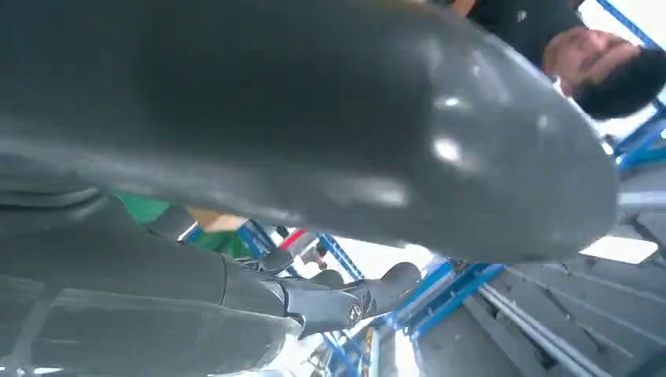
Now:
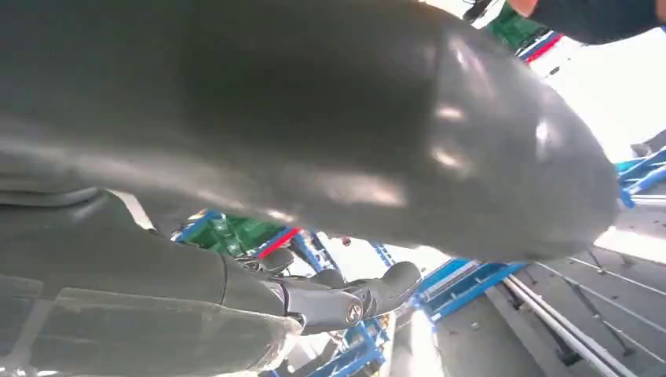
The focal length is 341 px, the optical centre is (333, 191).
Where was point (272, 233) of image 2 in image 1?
hidden
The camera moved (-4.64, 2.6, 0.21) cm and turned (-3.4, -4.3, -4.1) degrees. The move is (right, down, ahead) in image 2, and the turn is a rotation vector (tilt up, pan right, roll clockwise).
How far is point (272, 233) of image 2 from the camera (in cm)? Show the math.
Same point in image 1: hidden, so can't triangulate
Depth ~ 289.4 cm
